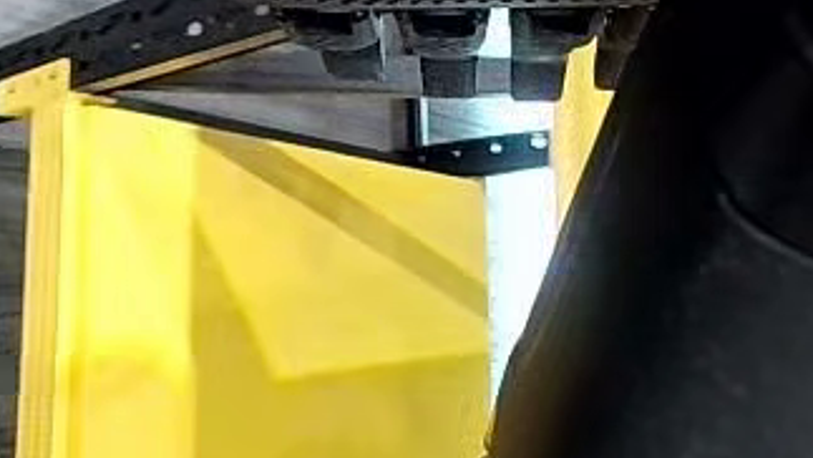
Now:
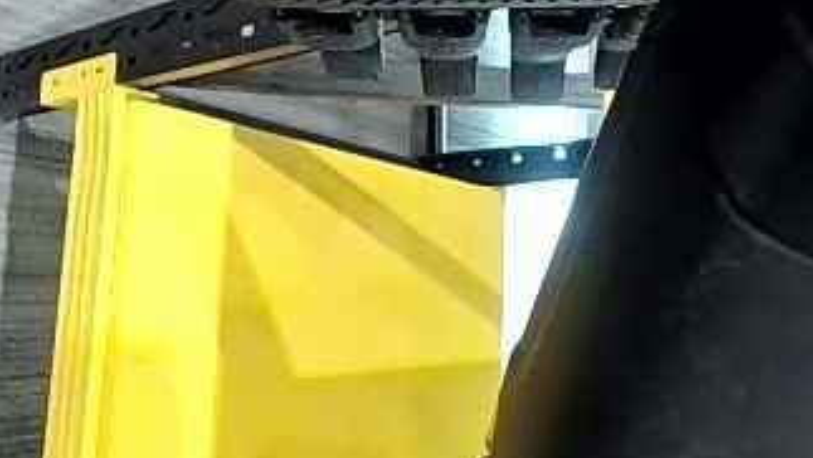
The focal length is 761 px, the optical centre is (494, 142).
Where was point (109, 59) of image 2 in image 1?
[62, 64]
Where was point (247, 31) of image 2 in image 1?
[195, 29]
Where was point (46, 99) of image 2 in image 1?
[1, 109]
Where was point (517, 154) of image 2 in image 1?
[496, 144]
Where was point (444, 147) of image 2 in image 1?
[424, 139]
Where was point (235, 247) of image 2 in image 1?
[203, 251]
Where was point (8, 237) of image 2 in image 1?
out of view
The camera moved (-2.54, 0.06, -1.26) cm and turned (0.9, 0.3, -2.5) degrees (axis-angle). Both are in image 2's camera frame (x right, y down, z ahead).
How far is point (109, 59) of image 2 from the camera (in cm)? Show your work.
Match in image 1: (62, 64)
Lens distortion: small
Without the rotation = (62, 64) rotated by (-0.9, -0.3, 2.5) degrees = (61, 57)
Disparity in x = 61 - 109 = -48 px
Pixels from centre = 61 - 494 = -433 px
Depth = (focal length × move right - pixels from centre × move ahead) / disparity = (761 × (-2.54) - (-433) × (-1.26)) / (-48) = (-1932.94 - 545.58) / (-48) = -2478.52 / (-48) = 51.6 cm
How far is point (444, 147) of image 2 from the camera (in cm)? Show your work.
Match in image 1: (424, 139)
Lens distortion: small
Without the rotation = (424, 139) rotated by (-0.9, -0.3, 2.5) degrees = (420, 148)
Disparity in x = 420 - 444 = -24 px
Pixels from centre = 420 - 494 = -74 px
Depth = (focal length × move right - pixels from centre × move ahead) / disparity = (761 × (-2.54) - (-74) × (-1.26)) / (-24) = (-1932.94 - 93.24) / (-24) = -2026.18 / (-24) = 84.4 cm
